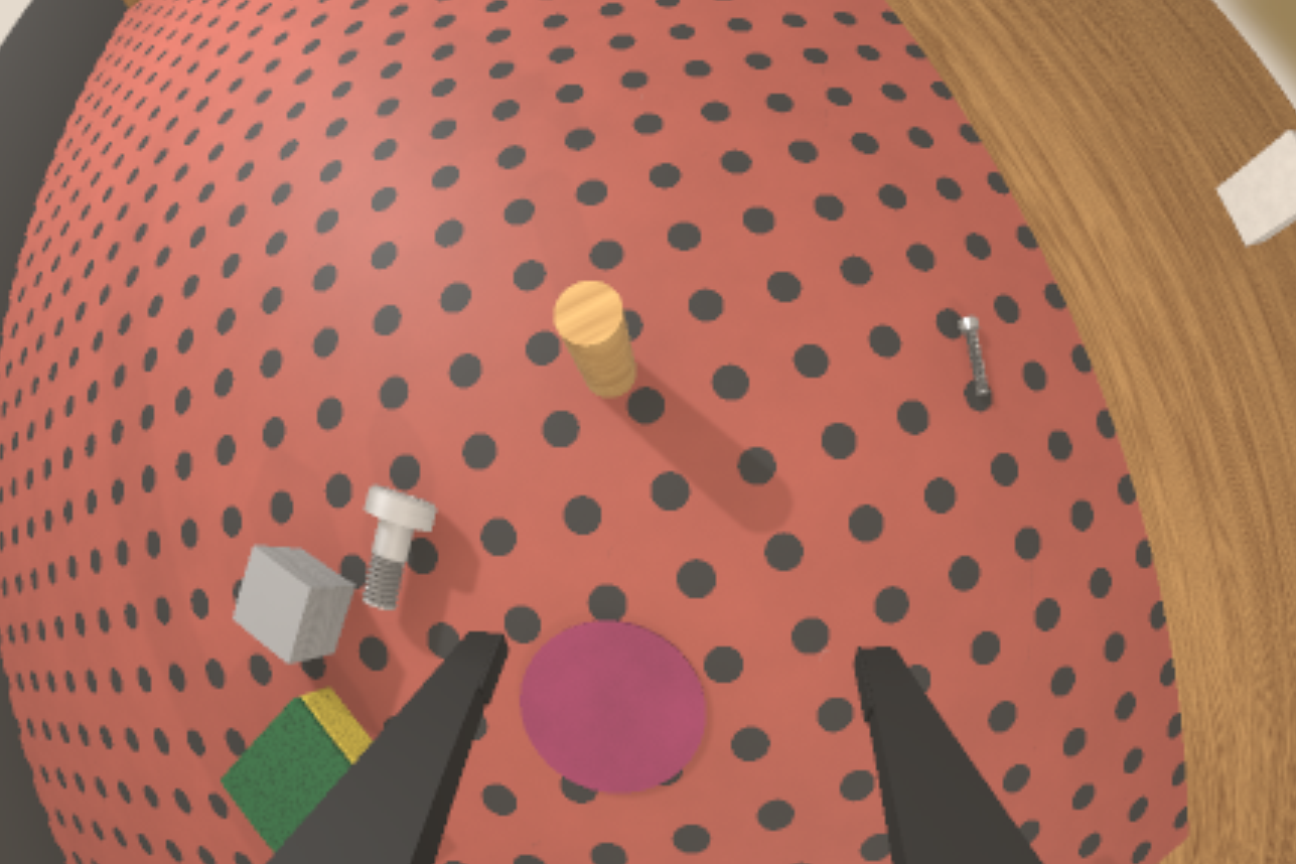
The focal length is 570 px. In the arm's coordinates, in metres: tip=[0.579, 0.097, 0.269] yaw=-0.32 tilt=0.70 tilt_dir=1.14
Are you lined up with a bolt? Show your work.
Bolt: at (391, 542)
Going straight down, the gripper lands at: (678, 588)
Offset right in the picture ≈ -0.146 m
Offset up in the picture ≈ 0.014 m
Picture right, in the arm's axes = (cos(yaw), sin(yaw)) = (cos(-0.32), sin(-0.32)) = (0.949, -0.315)
Picture up, in the arm's axes = (-sin(yaw), cos(yaw)) = (0.315, 0.949)
Move = offset right × picture right + offset up × picture up = -0.146 × (0.949, -0.315) + 0.014 × (0.315, 0.949) = (-0.134, 0.059) m
Goal = tip + move = (0.579, 0.097) + (-0.134, 0.059) = (0.445, 0.156) m
Distance to move = √((-0.134)² + 0.059²) = 0.146 m
Lined up (within 0.02 m)? 0.146 ≥ 0.02, so no
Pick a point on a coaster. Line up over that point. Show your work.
Coaster: at (611, 705)
Going straight down, the gripper lands at: (678, 588)
Offset right in the picture ≈ -0.034 m
Offset up in the picture ≈ -0.063 m
Picture right, in the arm's axes = (cos(yaw), sin(yaw)) = (cos(-0.32), sin(-0.32)) = (0.949, -0.315)
Picture up, in the arm's axes = (-sin(yaw), cos(yaw)) = (0.315, 0.949)
Move = offset right × picture right + offset up × picture up = -0.034 × (0.949, -0.315) + (-0.063) × (0.315, 0.949) = (-0.052, -0.049) m
Goal = tip + move = (0.579, 0.097) + (-0.052, -0.049) = (0.527, 0.048) m
Distance to move = √((-0.052)² + (-0.049)²) = 0.071 m
Lined up to begin with (within 0.02 m)? 0.071 ≥ 0.02, so no
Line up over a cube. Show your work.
Cube: at (291, 602)
Going straight down, the gripper lands at: (678, 588)
Offset right in the picture ≈ -0.197 m
Offset up in the picture ≈ -0.024 m
Picture right, in the arm's axes = (cos(yaw), sin(yaw)) = (cos(-0.32), sin(-0.32)) = (0.949, -0.315)
Picture up, in the arm's axes = (-sin(yaw), cos(yaw)) = (0.315, 0.949)
Move = offset right × picture right + offset up × picture up = -0.197 × (0.949, -0.315) + (-0.024) × (0.315, 0.949) = (-0.195, 0.039) m
Goal = tip + move = (0.579, 0.097) + (-0.195, 0.039) = (0.384, 0.136) m
Distance to move = √((-0.195)² + 0.039²) = 0.199 m
Lined up to begin with (within 0.02 m)? 0.199 ≥ 0.02, so no
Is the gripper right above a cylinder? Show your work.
Cylinder: at (596, 336)
Going straight down, the gripper lands at: (678, 588)
Offset right in the picture ≈ -0.036 m
Offset up in the picture ≈ 0.103 m
Picture right, in the arm's axes = (cos(yaw), sin(yaw)) = (cos(-0.32), sin(-0.32)) = (0.949, -0.315)
Picture up, in the arm's axes = (-sin(yaw), cos(yaw)) = (0.315, 0.949)
Move = offset right × picture right + offset up × picture up = -0.036 × (0.949, -0.315) + 0.103 × (0.315, 0.949) = (-0.002, 0.109) m
Goal = tip + move = (0.579, 0.097) + (-0.002, 0.109) = (0.577, 0.206) m
Distance to move = √((-0.002)² + 0.109²) = 0.109 m
Lined up (within 0.02 m)? 0.109 ≥ 0.02, so no
